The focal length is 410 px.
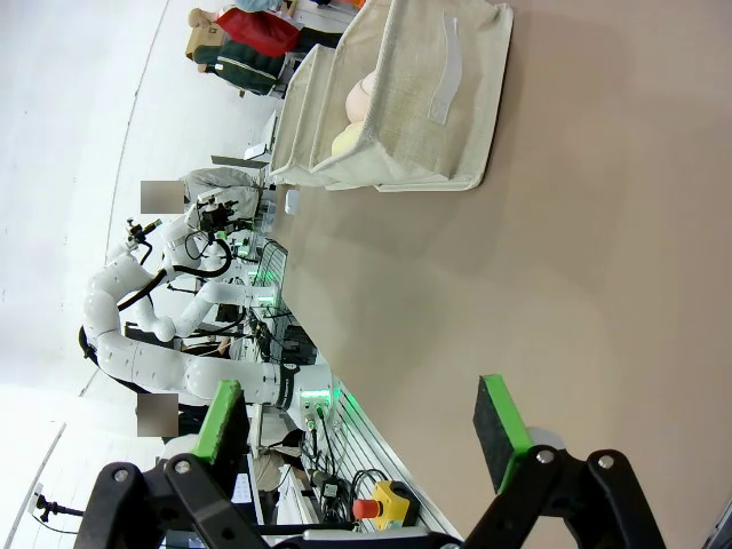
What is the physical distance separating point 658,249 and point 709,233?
0.126 feet

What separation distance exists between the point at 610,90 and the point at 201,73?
483.6cm

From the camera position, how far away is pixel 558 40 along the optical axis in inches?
11.86

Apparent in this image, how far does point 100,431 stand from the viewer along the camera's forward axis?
3.39 meters

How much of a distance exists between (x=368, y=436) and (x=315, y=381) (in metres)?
0.27

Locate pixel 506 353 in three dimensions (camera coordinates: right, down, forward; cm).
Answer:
(11.7, 6.0, 33.3)

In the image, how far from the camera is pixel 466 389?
0.38 m

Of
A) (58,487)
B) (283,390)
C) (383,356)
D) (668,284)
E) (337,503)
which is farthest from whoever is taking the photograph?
(58,487)

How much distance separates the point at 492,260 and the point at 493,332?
6.6 cm

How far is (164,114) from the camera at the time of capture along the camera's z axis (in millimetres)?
3927

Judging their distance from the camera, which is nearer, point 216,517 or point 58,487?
point 216,517

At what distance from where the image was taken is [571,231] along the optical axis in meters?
0.28

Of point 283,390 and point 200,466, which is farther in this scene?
point 283,390

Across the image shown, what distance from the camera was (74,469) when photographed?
272.2 cm

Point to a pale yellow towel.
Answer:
(342, 140)

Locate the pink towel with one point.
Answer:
[367,92]

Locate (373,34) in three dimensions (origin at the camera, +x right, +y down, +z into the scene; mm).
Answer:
(9, -363, 534)

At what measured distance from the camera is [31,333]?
356.4 centimetres

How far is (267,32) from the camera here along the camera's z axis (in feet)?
9.76
